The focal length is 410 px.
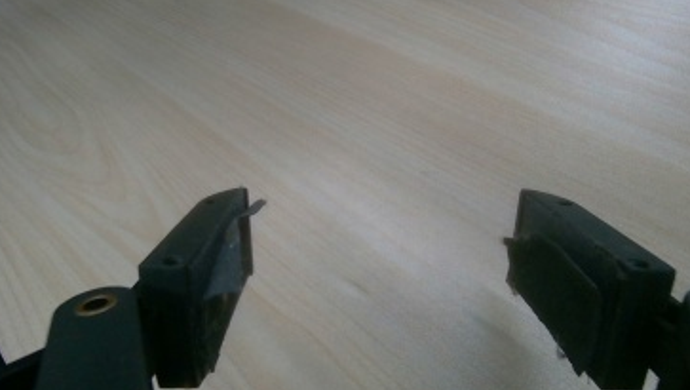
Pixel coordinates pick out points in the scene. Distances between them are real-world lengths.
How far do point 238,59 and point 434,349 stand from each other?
16.4 cm

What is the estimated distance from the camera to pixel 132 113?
20.1 centimetres

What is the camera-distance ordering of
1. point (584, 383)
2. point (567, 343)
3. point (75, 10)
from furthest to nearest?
point (75, 10)
point (584, 383)
point (567, 343)

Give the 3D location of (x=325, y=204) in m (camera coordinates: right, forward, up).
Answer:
(-0.007, 0.155, -0.003)

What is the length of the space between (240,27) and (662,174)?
202 mm

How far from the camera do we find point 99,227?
16.7 cm

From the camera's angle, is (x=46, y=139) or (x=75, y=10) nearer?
(x=46, y=139)

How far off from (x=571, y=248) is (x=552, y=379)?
0.181 ft

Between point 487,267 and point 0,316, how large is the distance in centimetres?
17.6

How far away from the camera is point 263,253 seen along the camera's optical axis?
0.15m

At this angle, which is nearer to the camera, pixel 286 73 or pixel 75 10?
pixel 286 73

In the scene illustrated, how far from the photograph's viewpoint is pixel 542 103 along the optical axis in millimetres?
162

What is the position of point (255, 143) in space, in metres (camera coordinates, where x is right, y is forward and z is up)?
(-0.038, 0.176, 0.022)

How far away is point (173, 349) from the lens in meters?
0.07

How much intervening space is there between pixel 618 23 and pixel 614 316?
6.42 inches

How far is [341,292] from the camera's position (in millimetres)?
136

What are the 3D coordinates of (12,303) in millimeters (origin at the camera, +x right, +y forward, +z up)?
(-126, 155, -41)

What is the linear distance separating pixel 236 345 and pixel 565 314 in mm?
97

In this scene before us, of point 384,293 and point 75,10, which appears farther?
point 75,10

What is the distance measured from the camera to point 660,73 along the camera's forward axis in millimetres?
159

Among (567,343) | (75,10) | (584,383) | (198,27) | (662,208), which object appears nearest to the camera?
(567,343)

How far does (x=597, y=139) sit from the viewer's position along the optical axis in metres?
0.15

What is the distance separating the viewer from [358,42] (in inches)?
7.85
